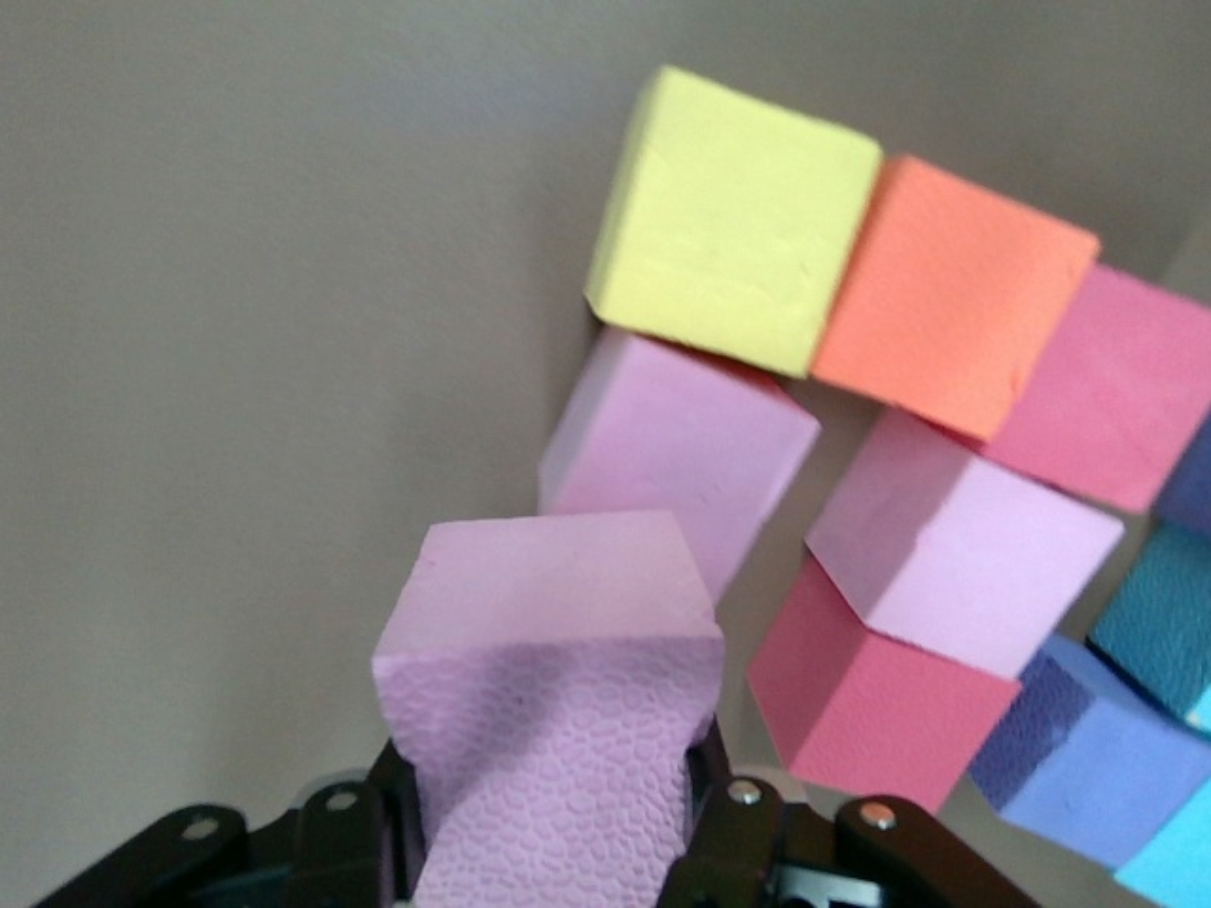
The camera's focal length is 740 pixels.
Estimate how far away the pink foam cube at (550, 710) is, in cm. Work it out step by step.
Actual size ≈ 5.7 cm
Edge pixels: (381, 710), (712, 710)
Apparent size = 712 − 381 = 331 px
Depth = focal length × actual size ÷ apparent size = 740 × 5.7 ÷ 331 = 12.7 cm
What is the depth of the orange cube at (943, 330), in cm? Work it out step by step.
Actual size ≈ 5.9 cm
Edge pixels: (912, 414), (996, 193)
Apparent size = √((996 − 912)² + (414 − 193)²) = 236 px
Depth = focal length × actual size ÷ apparent size = 740 × 5.9 ÷ 236 = 18.5 cm
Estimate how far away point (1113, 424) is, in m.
0.21
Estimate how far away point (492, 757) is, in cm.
12.6
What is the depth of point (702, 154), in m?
0.18
